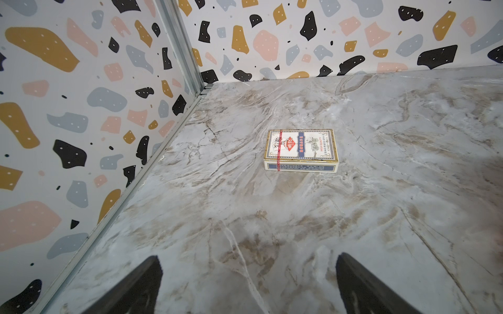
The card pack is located 16.1 centimetres from the end effector's fingertips.
